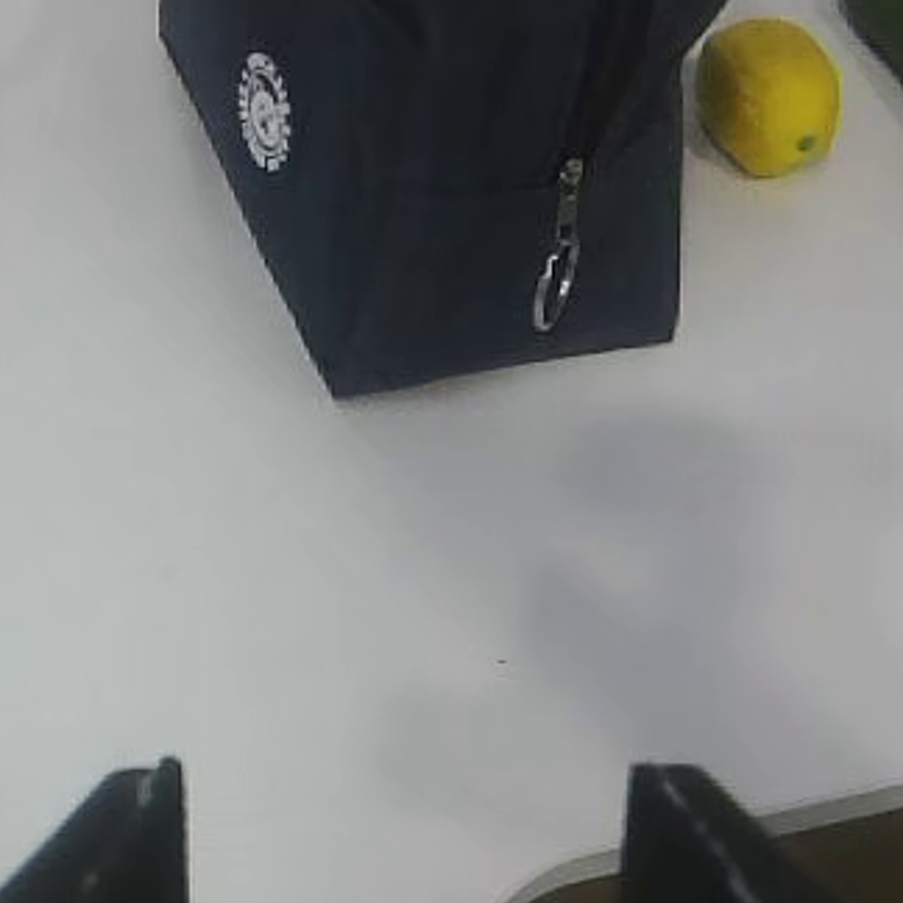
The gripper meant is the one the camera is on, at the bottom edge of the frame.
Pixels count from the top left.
Input: The round white logo, relative to the gripper: left side or right side?
A: right
B: left
Output: B
Input: Tool tip moves 0.57 m along its heading. Still short of the round white logo afterwards?
A: No
B: Yes
Output: A
